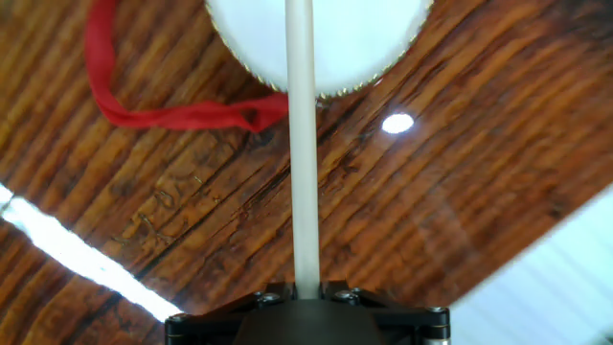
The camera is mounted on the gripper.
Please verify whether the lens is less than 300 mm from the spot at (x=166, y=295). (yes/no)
no

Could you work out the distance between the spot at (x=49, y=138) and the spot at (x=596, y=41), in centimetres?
56.7 cm

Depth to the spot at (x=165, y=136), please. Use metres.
0.471 m

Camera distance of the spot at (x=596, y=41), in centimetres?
40.7 cm

